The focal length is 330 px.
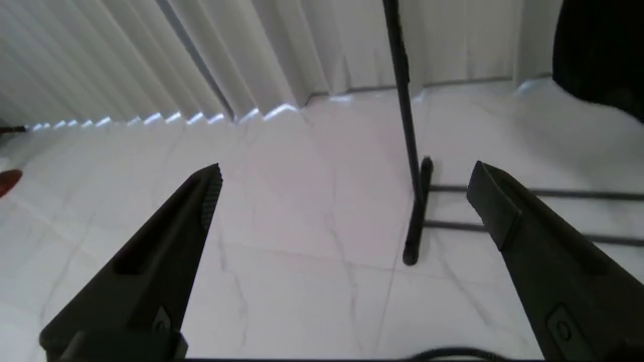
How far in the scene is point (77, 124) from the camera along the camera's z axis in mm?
2379

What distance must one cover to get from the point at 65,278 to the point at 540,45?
2.06 meters

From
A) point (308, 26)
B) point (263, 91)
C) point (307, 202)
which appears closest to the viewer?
point (307, 202)

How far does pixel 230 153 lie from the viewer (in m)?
1.56

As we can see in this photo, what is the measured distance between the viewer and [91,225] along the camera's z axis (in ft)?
4.93

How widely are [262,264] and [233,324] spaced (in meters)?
0.20

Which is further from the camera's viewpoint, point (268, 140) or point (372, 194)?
point (268, 140)

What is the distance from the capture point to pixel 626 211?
2.746 feet

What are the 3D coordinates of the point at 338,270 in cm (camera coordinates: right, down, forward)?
(5.4, 26.1, 97.1)

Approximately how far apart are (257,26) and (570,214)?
4.395ft

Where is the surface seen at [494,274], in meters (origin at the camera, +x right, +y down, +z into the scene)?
(0.445, 0.233, 0.832)

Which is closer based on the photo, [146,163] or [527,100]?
[527,100]

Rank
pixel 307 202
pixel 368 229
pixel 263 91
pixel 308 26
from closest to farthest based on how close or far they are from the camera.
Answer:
pixel 368 229
pixel 307 202
pixel 308 26
pixel 263 91

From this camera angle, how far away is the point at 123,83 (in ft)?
6.21

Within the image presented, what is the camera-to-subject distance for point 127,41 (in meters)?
1.63

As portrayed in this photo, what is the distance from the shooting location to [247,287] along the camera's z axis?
3.369 ft

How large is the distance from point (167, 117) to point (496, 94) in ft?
5.88

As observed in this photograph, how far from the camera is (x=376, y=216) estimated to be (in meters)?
1.06

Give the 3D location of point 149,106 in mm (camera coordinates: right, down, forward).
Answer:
(-1048, -473, 1986)

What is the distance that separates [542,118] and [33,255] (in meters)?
2.19

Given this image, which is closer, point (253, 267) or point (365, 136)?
point (253, 267)

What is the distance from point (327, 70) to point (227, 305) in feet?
3.72

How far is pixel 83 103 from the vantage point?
7.058 ft
